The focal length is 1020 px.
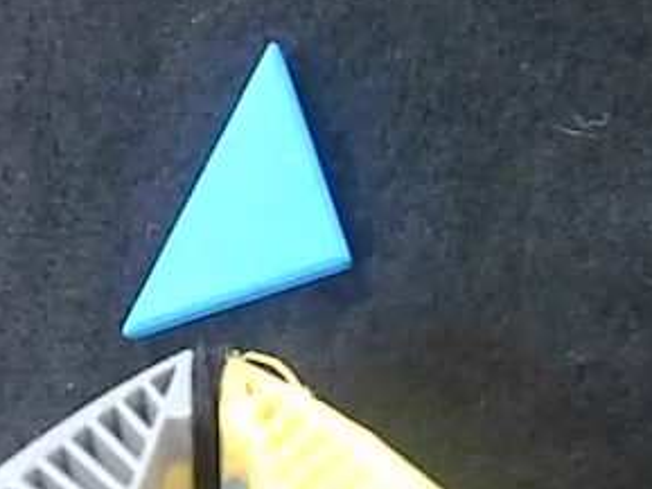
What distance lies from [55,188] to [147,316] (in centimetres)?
2.8

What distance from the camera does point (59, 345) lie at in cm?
14.9

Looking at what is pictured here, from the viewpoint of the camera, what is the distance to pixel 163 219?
0.493 ft

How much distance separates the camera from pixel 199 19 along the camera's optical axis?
6.09 inches

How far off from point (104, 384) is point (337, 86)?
0.181 ft

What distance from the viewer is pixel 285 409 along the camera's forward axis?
12.0 cm

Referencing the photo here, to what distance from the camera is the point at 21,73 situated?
0.16 m

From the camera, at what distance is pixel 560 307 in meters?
0.14

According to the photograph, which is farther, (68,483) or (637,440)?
(637,440)

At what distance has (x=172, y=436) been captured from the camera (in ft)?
0.38

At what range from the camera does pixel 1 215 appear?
153 millimetres

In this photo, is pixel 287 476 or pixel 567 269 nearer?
pixel 287 476

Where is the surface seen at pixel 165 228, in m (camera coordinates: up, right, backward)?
(0.002, -0.024, -0.150)

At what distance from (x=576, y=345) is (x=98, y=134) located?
0.248 feet

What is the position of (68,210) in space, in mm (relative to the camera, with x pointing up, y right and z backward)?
(5, -39, -152)

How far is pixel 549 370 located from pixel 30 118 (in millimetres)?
85

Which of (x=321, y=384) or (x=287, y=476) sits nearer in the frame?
(x=287, y=476)

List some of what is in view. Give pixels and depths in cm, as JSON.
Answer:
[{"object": "blue triangle", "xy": [249, 197], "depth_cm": 14.0}]
